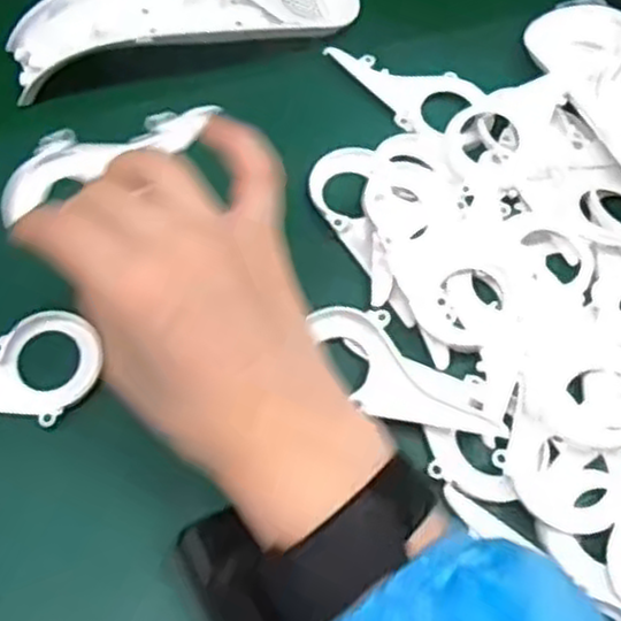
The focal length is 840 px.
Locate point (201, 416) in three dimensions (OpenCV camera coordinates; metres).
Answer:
(-0.036, 0.033, 0.278)

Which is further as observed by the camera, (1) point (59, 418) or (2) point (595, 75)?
(2) point (595, 75)

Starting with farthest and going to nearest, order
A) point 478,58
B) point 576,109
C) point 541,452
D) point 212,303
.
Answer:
point 478,58 → point 576,109 → point 541,452 → point 212,303

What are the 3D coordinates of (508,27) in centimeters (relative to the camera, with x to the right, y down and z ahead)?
(11.4, -16.3, 47.1)

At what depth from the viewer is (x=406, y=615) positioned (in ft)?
0.886

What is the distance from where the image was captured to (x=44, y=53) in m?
0.437

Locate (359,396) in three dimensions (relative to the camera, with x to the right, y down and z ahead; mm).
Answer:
(20, 34, 364)

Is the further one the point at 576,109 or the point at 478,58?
the point at 478,58

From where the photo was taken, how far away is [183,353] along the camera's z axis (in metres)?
0.272

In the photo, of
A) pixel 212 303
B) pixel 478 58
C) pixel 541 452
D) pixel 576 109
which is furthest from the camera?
pixel 478 58

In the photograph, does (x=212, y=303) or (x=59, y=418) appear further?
(x=59, y=418)

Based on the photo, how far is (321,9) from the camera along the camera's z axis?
1.532 feet

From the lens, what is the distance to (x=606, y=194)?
16.10 inches

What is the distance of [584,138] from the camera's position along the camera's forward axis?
414mm

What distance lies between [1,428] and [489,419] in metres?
0.205

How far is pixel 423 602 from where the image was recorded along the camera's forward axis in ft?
0.888

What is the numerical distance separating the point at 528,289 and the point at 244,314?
0.158 meters

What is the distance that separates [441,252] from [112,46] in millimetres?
199

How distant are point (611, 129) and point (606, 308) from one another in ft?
0.291

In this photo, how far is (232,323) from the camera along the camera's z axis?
0.916 ft

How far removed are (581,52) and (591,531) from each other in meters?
0.233

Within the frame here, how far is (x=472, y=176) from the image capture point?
400 millimetres
